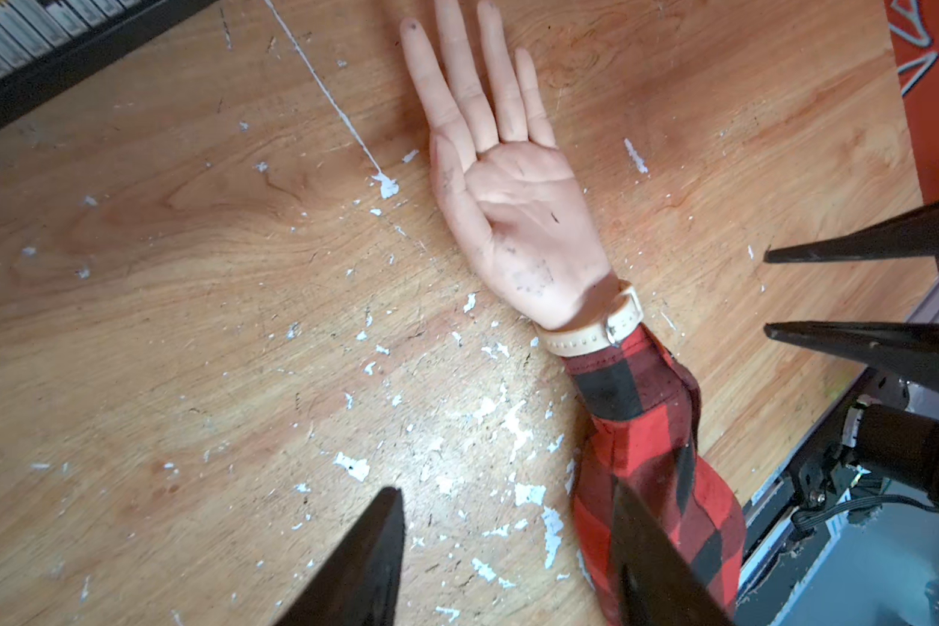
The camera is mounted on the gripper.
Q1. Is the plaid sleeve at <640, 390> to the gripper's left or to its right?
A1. right

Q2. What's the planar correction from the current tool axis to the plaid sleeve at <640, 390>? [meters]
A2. right 0.076 m / down 0.067 m

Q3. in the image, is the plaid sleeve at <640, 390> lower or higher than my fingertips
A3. higher

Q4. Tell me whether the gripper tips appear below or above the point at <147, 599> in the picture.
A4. above

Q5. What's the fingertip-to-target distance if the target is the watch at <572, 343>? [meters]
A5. 0.136 m

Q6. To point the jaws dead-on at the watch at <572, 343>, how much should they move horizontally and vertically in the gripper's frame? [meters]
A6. right 0.037 m / down 0.044 m

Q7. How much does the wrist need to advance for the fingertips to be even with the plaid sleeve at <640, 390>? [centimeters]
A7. 11.3 cm

